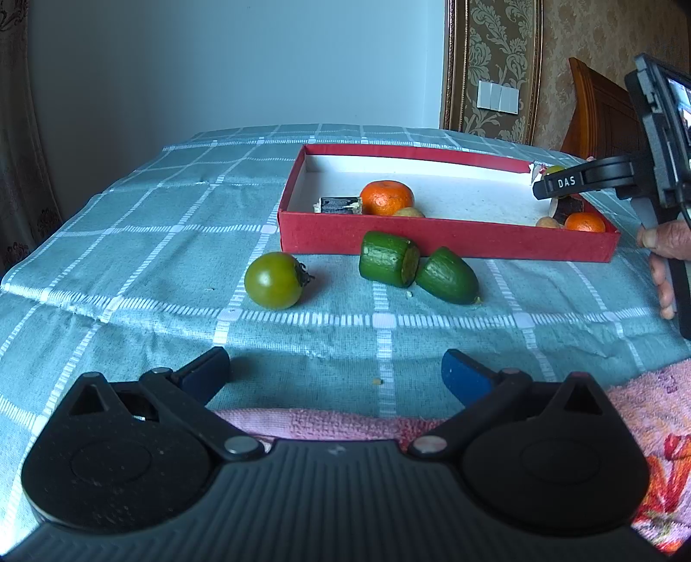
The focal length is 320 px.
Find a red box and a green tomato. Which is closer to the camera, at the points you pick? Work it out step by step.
Red box: at (457, 186), depth ≈ 34.5 cm
Green tomato: at (274, 279), depth ≈ 17.1 cm
Compare the depths: 17.1 < 34.5
Answer: green tomato
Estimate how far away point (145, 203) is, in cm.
32.1
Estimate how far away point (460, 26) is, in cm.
65.2
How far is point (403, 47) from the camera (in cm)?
74.2
